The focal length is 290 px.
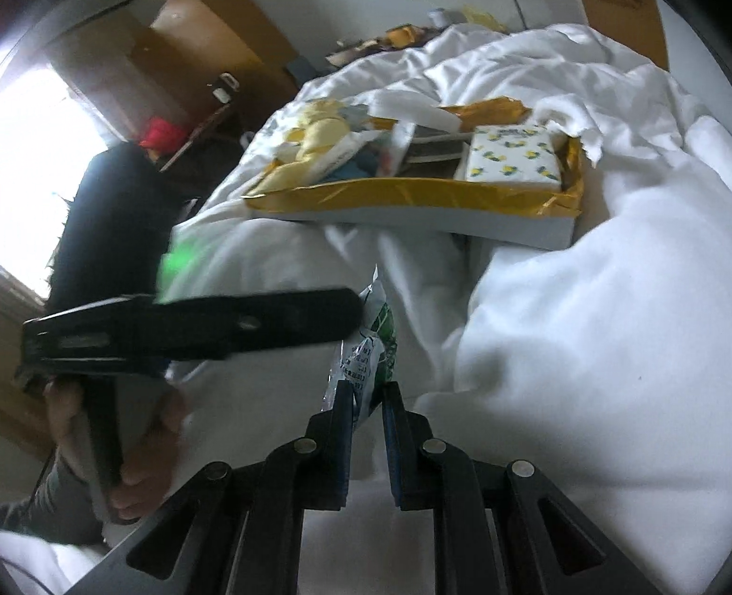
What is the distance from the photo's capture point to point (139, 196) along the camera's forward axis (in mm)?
100

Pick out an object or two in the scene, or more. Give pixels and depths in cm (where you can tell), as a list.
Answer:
- rumpled white duvet (580, 318): 10.7 cm
- lemon-print tissue pack (514, 153): 14.6 cm
- bright window (27, 153)
- yellow cloth (320, 128): 22.2 cm
- yellow-lined shallow box (415, 195): 15.7 cm

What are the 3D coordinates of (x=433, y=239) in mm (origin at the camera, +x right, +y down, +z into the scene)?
(51, -44, 215)

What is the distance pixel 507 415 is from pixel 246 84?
7.588 ft

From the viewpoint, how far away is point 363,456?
5.81 inches

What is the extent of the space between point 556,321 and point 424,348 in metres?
0.096

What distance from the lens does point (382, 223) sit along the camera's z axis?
190 millimetres

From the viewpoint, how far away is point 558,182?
0.120 metres

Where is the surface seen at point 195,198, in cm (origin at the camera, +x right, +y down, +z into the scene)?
(-99.5, -59.2, 142.7)

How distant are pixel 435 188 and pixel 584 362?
0.113 m

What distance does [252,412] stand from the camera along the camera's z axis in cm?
16.1

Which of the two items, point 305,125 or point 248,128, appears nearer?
point 305,125

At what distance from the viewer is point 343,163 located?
20.9 cm

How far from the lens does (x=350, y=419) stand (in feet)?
0.308

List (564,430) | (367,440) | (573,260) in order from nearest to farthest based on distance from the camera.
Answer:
(564,430)
(573,260)
(367,440)

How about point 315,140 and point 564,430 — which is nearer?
point 564,430

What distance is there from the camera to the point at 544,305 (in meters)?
0.132

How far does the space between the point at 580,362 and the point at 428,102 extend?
0.483 m
